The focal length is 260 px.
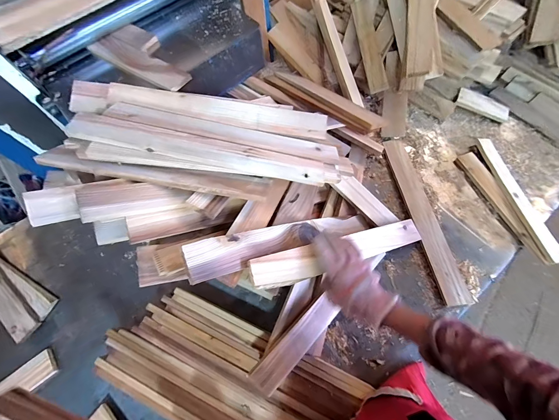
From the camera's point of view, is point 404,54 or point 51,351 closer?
point 51,351

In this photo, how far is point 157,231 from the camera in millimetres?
489

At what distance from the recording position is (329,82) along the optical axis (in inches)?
33.59

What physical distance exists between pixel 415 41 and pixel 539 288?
1.290 m

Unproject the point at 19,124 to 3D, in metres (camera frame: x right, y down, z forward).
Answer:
(-0.628, -0.205, 0.628)

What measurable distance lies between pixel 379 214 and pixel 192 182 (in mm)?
478

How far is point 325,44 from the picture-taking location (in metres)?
0.862

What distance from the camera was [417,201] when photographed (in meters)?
0.726

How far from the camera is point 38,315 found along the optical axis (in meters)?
0.662

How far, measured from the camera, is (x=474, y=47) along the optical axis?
2.399ft

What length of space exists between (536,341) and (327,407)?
1.231m

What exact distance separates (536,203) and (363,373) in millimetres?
671

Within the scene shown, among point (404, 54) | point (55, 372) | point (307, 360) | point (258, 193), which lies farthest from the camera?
point (404, 54)

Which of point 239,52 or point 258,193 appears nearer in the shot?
point 258,193

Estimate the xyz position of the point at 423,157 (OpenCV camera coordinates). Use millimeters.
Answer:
(445, -163, 806)

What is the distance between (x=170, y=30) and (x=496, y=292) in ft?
5.540

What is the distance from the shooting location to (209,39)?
26.80 inches

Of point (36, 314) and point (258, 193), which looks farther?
point (36, 314)

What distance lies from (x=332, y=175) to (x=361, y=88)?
481 mm

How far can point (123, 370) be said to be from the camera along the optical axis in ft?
1.870

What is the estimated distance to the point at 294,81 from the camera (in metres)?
0.878

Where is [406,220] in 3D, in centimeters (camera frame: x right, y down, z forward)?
(33.9, 2.7, 69.7)

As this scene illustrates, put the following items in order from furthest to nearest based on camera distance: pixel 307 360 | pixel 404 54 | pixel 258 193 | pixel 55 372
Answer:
pixel 404 54 > pixel 55 372 > pixel 307 360 > pixel 258 193
